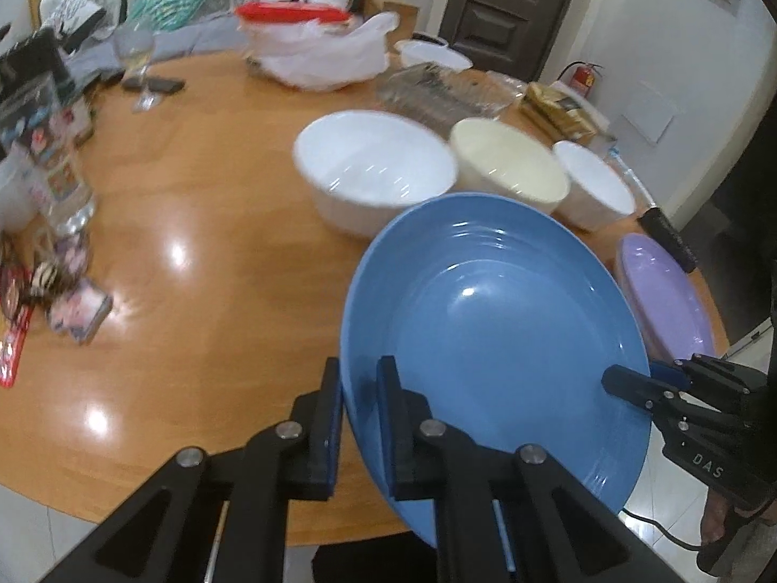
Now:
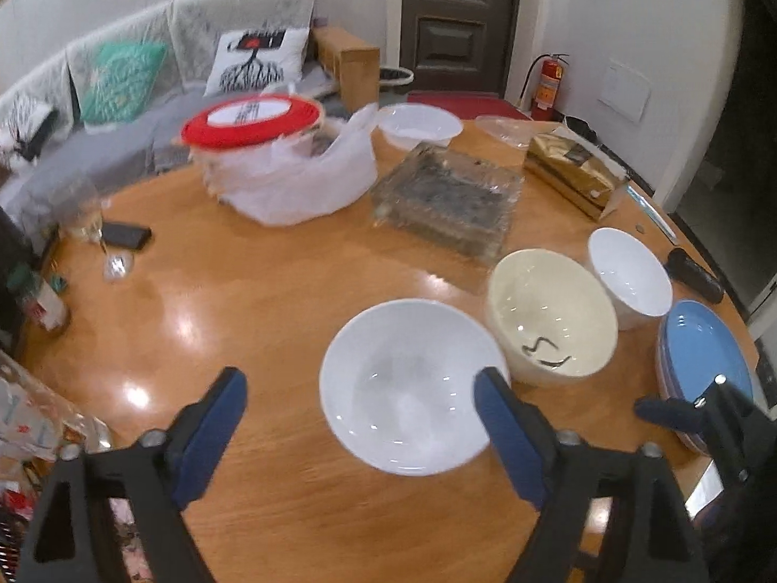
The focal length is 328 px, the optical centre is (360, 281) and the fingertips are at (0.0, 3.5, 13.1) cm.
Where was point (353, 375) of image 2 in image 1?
[328, 156]
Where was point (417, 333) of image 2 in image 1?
[386, 144]
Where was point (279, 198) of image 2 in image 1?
[301, 63]
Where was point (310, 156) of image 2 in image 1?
[334, 35]
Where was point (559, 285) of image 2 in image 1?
[519, 157]
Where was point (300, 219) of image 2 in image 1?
[317, 84]
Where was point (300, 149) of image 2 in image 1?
[328, 32]
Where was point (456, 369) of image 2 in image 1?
[412, 171]
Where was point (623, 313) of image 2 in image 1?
[577, 193]
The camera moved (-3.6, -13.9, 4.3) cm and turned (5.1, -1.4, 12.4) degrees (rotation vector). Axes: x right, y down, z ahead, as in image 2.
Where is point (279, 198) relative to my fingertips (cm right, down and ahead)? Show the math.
Match in image 1: (301, 63)
Lens distortion: too large to triangulate
Depth by eye ≈ 32.4 cm
Right of the camera ≈ -8.4 cm
Down from the camera ≈ -8.5 cm
From the fingertips = (right, down, depth) - fingertips = (-8.4, -8.5, 32.4) - (0.0, 3.5, 13.1) = (-8.4, -12.0, 19.3) cm
Is that point where the fingertips would close? no
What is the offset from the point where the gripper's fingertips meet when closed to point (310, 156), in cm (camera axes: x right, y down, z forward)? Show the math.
Match in image 1: (334, 35)
Lens distortion: too large to triangulate
Depth by eye ≈ 31.2 cm
Right of the camera ≈ -5.0 cm
Down from the camera ≈ -12.6 cm
From the fingertips = (right, down, depth) - fingertips = (-5.0, -12.6, 31.2) - (0.0, 3.5, 13.1) = (-5.0, -16.1, 18.1) cm
Is that point where the fingertips would close? no
